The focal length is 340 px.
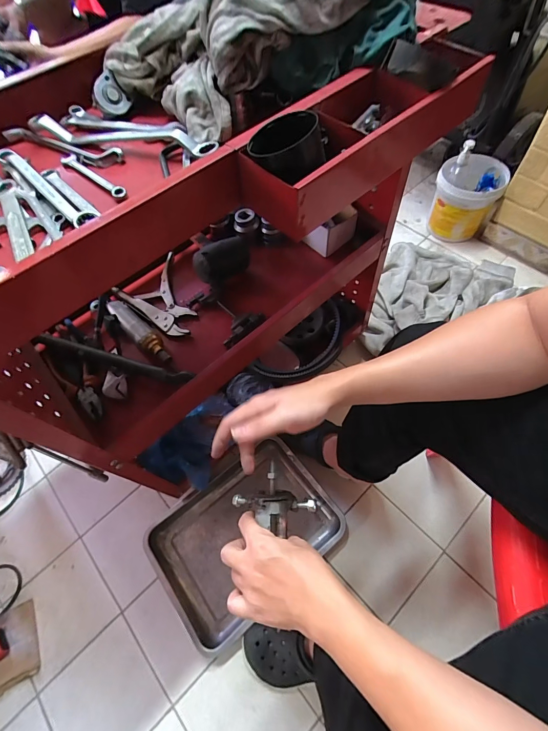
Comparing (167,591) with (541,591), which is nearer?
(541,591)

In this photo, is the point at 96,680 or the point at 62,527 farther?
the point at 62,527

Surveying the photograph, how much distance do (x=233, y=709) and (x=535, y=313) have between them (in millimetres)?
837

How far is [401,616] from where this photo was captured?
26.62 inches

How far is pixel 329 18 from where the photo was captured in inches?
13.04

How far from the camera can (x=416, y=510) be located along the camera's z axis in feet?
2.575

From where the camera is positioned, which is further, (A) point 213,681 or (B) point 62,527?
(B) point 62,527

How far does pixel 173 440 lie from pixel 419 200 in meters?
1.163

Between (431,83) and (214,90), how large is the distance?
0.225 metres

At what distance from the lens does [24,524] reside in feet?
2.689

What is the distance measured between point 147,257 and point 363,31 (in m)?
0.321

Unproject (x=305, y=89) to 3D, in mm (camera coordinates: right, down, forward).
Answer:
(37, -323, 397)

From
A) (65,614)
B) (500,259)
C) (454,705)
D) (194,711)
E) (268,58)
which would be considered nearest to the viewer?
(454,705)

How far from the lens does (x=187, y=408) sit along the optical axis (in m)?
0.550

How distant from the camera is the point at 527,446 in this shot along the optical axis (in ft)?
1.161

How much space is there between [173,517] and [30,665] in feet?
1.231

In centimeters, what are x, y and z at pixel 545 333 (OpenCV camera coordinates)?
(24.7, -2.9, 30.8)

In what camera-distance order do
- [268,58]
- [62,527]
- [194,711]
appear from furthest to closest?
[62,527], [194,711], [268,58]

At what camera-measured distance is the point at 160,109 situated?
0.433m

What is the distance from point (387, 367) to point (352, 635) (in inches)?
9.49

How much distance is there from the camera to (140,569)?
77.0 cm

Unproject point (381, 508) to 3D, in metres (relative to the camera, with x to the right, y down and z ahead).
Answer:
(0.251, 0.331, 0.789)

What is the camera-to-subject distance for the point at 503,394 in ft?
1.150
